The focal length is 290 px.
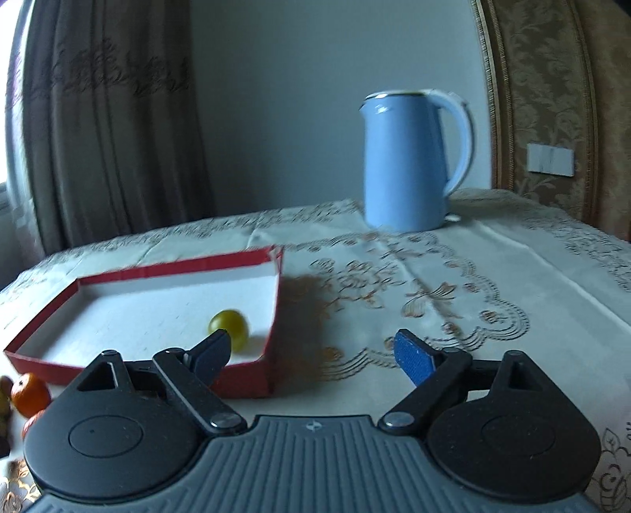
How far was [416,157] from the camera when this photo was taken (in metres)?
0.42

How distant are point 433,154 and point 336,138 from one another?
761 millimetres

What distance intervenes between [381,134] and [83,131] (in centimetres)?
95.7

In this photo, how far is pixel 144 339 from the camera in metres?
0.26

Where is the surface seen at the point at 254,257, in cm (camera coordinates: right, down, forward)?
(-7.0, -0.7, 34.5)

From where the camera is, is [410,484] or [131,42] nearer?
[410,484]

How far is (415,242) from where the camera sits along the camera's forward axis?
0.42 metres

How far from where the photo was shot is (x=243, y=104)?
3.726 feet

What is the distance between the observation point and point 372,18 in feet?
2.79

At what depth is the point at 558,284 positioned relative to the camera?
25.6 cm

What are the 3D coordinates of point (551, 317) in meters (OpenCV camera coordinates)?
(0.228, 0.052, 0.211)

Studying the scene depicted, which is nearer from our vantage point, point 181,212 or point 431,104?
point 431,104

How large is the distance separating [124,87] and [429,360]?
4.021 ft

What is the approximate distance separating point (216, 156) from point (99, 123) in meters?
0.60

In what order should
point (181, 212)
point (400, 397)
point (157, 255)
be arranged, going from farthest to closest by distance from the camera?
point (181, 212) > point (157, 255) > point (400, 397)

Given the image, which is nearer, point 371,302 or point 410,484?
point 410,484

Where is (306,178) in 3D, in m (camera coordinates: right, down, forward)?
(-0.030, -0.351, 1.196)

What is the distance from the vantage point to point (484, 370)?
0.266 ft

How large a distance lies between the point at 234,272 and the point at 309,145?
93.3cm

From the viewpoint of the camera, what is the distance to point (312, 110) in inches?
42.44

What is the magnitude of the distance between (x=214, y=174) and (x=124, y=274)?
1082mm

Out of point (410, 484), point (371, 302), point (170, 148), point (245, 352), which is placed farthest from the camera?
point (170, 148)

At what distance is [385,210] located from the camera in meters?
0.47
